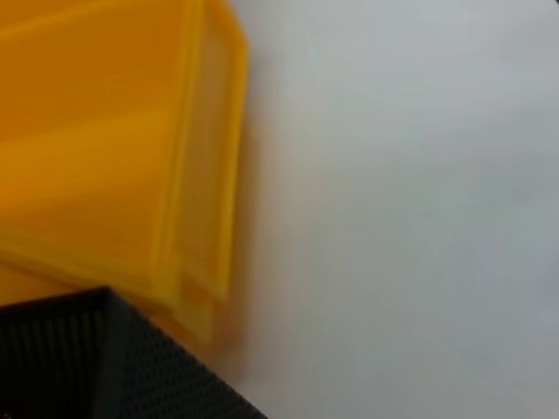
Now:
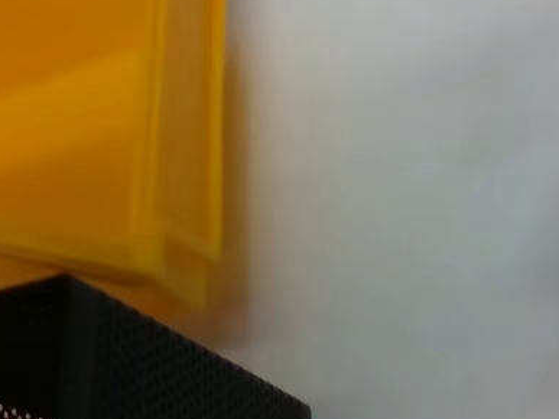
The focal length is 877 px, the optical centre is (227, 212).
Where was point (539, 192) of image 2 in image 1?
[521, 265]
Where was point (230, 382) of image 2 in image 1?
[232, 409]
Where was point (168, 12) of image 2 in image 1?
[196, 74]
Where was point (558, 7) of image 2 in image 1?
[546, 102]
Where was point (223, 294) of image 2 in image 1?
[221, 338]
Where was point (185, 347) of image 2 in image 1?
[197, 370]
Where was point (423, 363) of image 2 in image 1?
[407, 413]
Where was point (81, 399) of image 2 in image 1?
[111, 398]
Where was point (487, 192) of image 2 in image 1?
[474, 261]
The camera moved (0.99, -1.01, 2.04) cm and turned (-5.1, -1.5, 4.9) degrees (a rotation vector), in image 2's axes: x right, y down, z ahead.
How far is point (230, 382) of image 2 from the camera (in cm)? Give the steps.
Same point in image 1: (232, 409)
Lens distortion: small
Corrected for the turn = (232, 409) rotated by (5.1, 1.5, -4.9) degrees = (268, 327)
Disparity in y = 327 − 382 = -55 px
Pixels from centre = 327 − 212 = 115 px
Depth = (focal length × move down − pixels from centre × move ahead) / disparity = (877 × (-1.01) − 115 × 2.04) / (-55) = (-885.77 − 234.6) / (-55) = -1120.37 / (-55) = 20.4 cm
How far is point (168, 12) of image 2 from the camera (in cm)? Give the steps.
Same point in image 1: (196, 74)
Lens distortion: small
Corrected for the turn = (196, 74) rotated by (5.1, 1.5, -4.9) degrees = (203, -5)
Disparity in x = 203 − 168 = 35 px
Pixels from centre = 203 − 227 = -24 px
Depth = (focal length × move right − pixels from centre × move ahead) / disparity = (877 × 0.99 − (-24) × 2.04) / 35 = (868.23 − (-48.96)) / 35 = 917.19 / 35 = 26.2 cm
